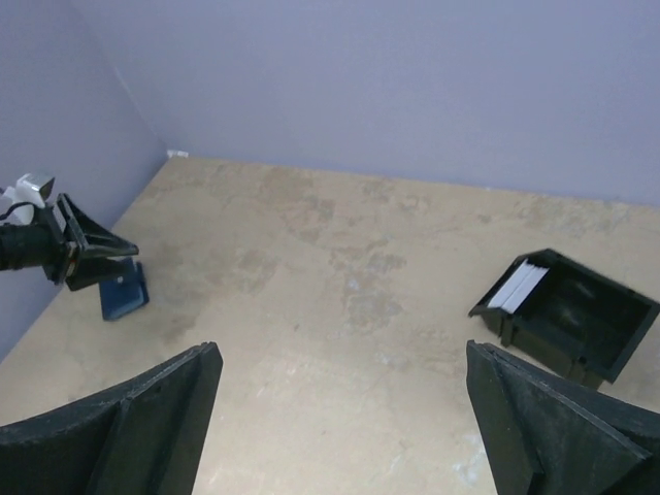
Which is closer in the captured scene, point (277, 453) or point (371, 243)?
point (277, 453)

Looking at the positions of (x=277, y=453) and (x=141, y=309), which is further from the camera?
(x=141, y=309)

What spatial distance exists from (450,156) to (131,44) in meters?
0.61

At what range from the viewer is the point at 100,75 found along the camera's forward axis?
0.88m

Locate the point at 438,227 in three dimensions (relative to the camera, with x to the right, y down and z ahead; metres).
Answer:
(0.179, -0.033, 0.728)

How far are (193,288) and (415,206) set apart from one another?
0.40 meters

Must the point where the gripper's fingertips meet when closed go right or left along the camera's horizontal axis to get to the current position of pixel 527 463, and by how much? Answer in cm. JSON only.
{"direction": "right", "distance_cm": 3.9}

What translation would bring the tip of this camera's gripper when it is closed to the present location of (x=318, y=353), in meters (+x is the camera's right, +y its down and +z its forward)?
(-0.021, 0.123, 0.490)

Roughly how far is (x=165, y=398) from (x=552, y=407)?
0.275ft

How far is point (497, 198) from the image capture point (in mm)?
737

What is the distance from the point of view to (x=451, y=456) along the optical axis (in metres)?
0.51

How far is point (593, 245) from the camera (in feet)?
2.10

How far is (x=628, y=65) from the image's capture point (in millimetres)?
522

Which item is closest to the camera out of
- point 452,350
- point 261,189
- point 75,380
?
point 452,350

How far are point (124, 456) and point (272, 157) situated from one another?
864 mm

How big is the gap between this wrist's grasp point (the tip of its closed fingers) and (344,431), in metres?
0.46

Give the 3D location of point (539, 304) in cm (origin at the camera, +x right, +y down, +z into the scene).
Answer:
(28.3, 7.7, 58.9)

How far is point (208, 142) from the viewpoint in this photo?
3.150 feet

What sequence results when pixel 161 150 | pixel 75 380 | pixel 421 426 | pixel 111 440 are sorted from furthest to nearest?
1. pixel 161 150
2. pixel 75 380
3. pixel 421 426
4. pixel 111 440

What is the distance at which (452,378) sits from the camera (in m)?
0.57

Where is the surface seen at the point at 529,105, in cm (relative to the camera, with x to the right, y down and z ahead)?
(27.9, -19.8, 61.3)

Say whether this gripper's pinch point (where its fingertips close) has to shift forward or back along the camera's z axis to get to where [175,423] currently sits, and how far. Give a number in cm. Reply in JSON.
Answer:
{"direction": "back", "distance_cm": 3.8}

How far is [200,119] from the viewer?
915 millimetres

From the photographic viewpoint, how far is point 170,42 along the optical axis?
2.583ft

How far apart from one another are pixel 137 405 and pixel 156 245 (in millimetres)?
815

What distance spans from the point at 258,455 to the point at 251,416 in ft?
0.17

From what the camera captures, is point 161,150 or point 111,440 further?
point 161,150
